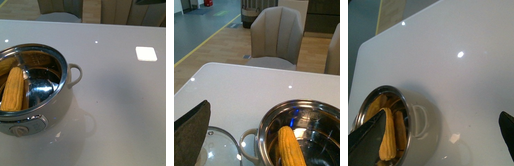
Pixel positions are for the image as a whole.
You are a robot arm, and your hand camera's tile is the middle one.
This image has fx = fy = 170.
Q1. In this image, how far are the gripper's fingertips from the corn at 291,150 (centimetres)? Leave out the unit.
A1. 26.2

